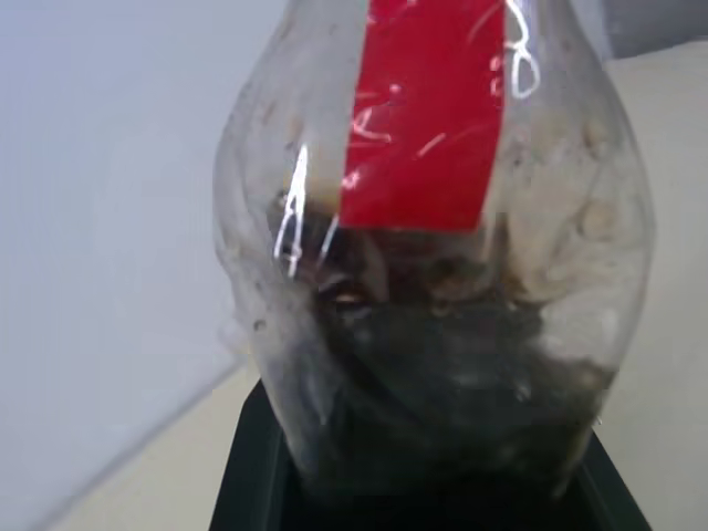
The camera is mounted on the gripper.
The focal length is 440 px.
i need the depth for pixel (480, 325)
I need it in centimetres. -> 14.2 cm
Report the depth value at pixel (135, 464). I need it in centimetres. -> 46.9 cm
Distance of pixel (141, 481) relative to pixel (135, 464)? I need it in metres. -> 0.029 m
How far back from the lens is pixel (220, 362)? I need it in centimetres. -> 49.5 cm
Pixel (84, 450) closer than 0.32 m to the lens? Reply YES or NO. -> NO
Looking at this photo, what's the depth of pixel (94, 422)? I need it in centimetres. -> 44.4 cm
